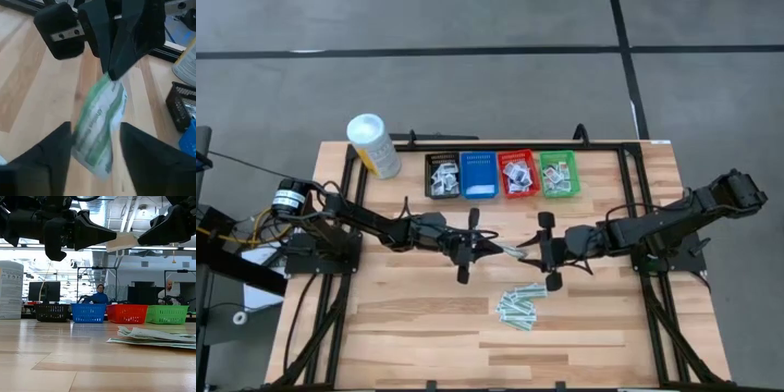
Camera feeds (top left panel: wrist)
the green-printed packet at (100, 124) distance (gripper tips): 0.4 cm
